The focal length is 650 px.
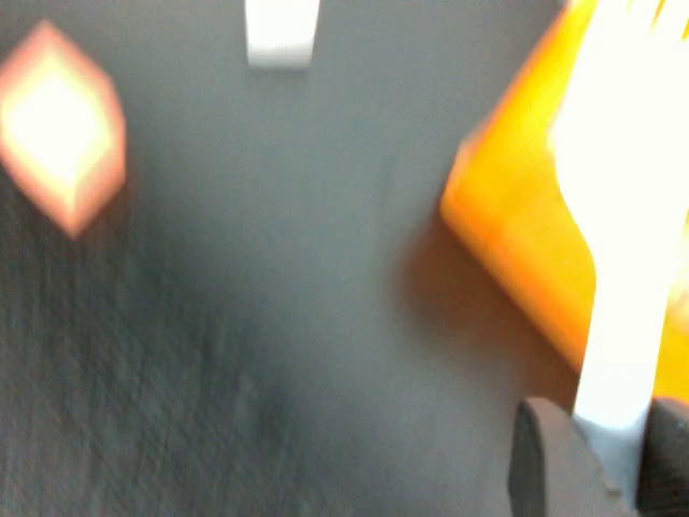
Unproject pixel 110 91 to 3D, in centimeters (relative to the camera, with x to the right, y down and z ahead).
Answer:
(-11.0, -8.6, 31.3)

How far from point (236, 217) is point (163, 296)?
0.051 meters

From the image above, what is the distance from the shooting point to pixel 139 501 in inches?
11.01

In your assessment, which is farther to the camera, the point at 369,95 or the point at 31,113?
the point at 369,95

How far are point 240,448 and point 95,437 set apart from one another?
2.43 inches

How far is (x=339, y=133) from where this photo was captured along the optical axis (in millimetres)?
327

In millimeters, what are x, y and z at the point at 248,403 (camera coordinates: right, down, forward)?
(-43, 59, 296)

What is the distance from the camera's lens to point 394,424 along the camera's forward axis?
305mm

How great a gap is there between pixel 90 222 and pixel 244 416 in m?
0.113

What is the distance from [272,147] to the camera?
1.051 feet

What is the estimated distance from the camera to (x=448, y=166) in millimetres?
333

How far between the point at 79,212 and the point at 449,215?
17.6 cm

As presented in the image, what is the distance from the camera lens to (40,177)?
0.292 metres

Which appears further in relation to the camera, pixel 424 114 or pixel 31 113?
pixel 424 114

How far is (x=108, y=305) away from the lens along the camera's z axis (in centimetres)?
29.6

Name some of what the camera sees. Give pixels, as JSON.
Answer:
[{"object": "light blue plastic fork", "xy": [624, 354]}]

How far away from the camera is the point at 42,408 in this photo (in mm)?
282
